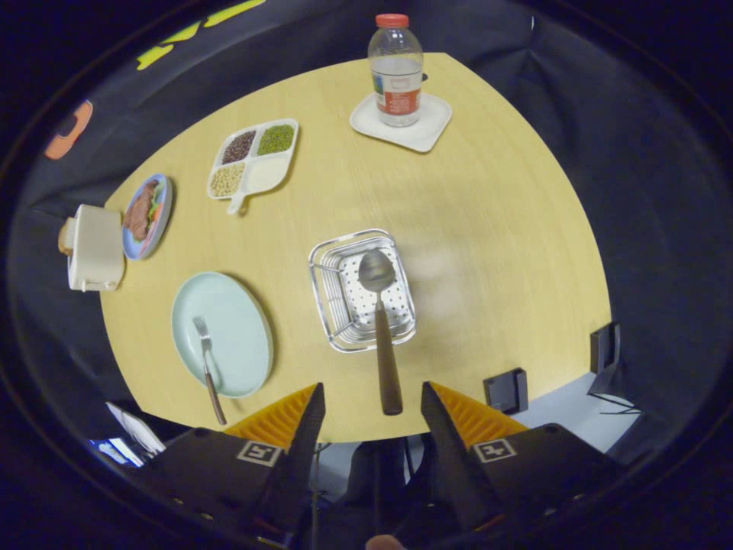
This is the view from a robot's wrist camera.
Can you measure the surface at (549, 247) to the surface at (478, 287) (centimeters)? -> 12.1
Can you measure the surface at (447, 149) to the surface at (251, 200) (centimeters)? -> 29.8
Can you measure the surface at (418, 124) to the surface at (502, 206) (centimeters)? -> 18.8
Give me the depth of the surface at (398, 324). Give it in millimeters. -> 271
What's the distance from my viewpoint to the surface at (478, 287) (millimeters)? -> 265
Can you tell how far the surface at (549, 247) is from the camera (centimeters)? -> 25.1
